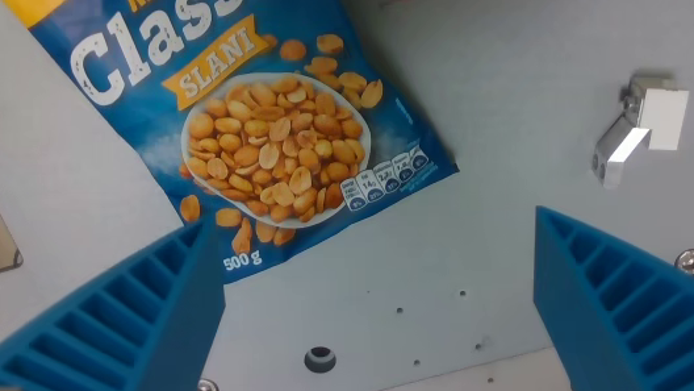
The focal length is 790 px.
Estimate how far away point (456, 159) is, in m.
0.406
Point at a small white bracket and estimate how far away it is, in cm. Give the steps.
Position in the image: (642, 124)
Endpoints: (616, 119), (679, 148)
Span in the image = sqrt((679 - 616)**2 + (148 - 119)**2) = 69 px
Actual span ~ 3.2 cm
Distance from the camera = focal length * actual span / span in the image = 790 * 3.2 / 69 = 36.6 cm
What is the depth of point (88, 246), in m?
0.429
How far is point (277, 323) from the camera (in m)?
0.444
